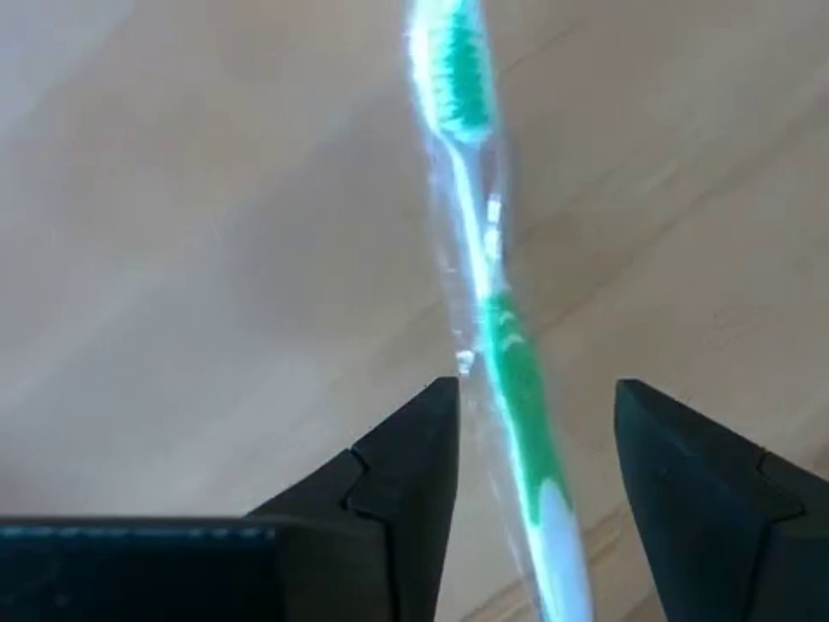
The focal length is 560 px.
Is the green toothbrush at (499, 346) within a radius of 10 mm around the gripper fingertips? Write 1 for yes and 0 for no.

0

